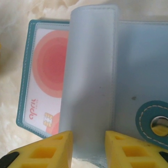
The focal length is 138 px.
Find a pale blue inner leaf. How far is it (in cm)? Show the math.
Position in the image: (92, 70)
Opposite edges: (64, 82), (115, 85)
Size in pixels = √((115 - 64)² + (85 - 82)²) = 51 px
Actual size ≈ 3.5 cm
Distance = focal length × actual size / size in pixels = 138 × 3.5 / 51 = 9.5 cm
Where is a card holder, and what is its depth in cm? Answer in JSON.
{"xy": [151, 52], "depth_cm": 8.3}
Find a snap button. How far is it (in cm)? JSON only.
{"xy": [161, 125], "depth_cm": 7.3}
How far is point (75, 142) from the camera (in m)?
0.092
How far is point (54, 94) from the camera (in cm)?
11.4
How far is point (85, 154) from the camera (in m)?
0.092
